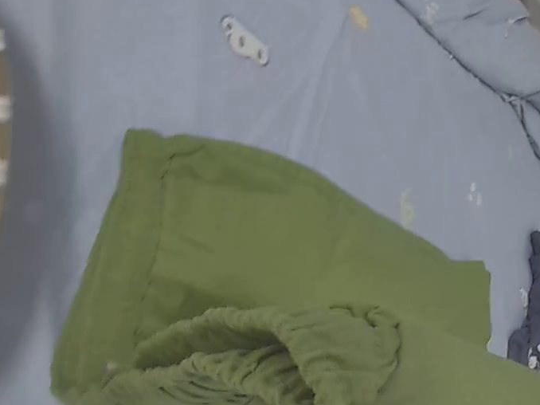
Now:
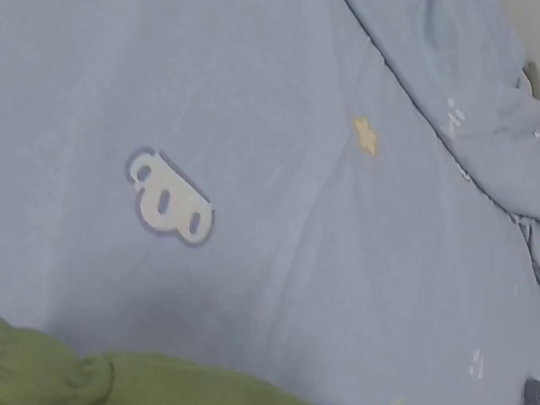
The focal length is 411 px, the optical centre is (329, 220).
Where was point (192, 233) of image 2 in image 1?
[259, 59]
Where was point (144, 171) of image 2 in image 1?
[229, 25]
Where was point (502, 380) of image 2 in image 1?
[504, 221]
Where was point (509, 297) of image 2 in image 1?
[503, 156]
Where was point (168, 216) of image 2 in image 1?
[245, 49]
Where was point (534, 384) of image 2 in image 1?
[539, 236]
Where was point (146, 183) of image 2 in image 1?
[231, 31]
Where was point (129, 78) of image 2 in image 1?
out of view
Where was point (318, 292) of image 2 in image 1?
[338, 106]
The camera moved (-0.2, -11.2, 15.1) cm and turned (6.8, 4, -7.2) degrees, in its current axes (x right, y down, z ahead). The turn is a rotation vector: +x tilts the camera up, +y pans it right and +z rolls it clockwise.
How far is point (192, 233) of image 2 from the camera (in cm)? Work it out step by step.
Same point in image 1: (259, 59)
Lens distortion: too large to triangulate
Estimated depth: about 19.8 cm
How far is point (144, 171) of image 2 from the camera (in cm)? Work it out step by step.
Same point in image 1: (229, 25)
Lens distortion: too large to triangulate
Estimated depth: about 18.2 cm
